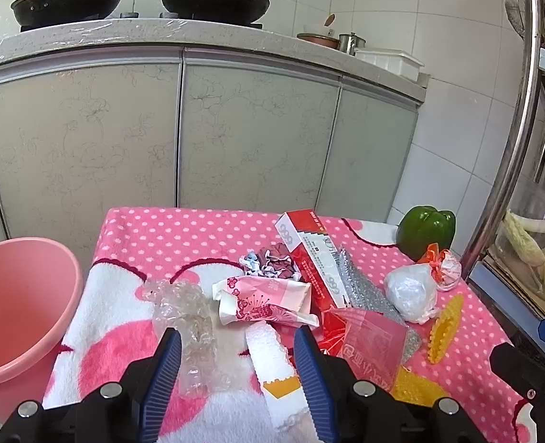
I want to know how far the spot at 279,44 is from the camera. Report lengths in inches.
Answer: Approx. 21 in.
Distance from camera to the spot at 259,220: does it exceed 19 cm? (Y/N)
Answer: Y.
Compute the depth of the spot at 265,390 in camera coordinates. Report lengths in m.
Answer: Approx. 0.18 m.
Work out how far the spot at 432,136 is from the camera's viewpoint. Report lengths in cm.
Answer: Approx. 84 cm.
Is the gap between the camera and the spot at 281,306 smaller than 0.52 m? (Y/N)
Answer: Y.
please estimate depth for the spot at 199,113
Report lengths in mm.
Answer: Approx. 549 mm.
